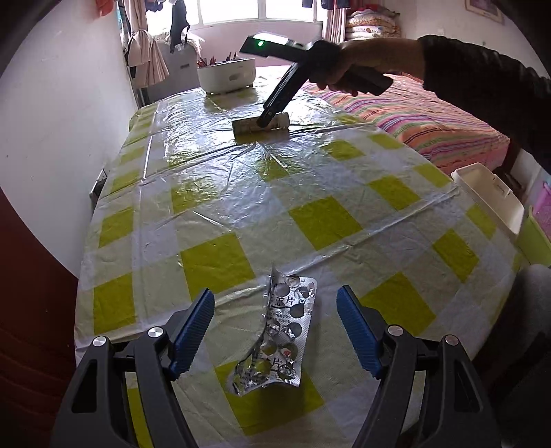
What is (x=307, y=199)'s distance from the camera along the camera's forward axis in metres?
0.221

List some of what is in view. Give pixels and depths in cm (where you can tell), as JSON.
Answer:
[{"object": "crumpled foil blister pack", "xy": [279, 338], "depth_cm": 12.8}, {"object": "dark sleeve", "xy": [482, 82]}, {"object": "white bin", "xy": [489, 193]}, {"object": "bench", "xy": [241, 193], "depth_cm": 23.2}, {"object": "striped bed", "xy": [430, 117], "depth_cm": 45.9}]

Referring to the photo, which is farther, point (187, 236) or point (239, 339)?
point (187, 236)

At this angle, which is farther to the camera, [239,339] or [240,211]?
[240,211]

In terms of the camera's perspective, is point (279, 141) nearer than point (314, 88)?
Yes

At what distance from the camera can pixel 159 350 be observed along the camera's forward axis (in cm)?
6.4

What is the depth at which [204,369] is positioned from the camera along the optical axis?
0.386 ft

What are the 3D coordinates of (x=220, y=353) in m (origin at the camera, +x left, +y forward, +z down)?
(0.038, 0.126, 0.082)

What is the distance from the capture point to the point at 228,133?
34.8 cm

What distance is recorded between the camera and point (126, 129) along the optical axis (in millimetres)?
856

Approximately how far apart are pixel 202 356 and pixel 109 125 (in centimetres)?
103.6

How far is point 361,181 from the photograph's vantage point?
0.791ft

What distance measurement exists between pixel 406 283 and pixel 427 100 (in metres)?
1.135

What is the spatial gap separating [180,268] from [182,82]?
2.100 m

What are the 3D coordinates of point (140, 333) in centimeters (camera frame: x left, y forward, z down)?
(10.8, 13.1, 7.9)

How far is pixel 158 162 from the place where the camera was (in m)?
0.300

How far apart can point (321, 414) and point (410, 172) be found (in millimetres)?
314

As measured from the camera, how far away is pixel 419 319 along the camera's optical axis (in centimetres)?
13.0
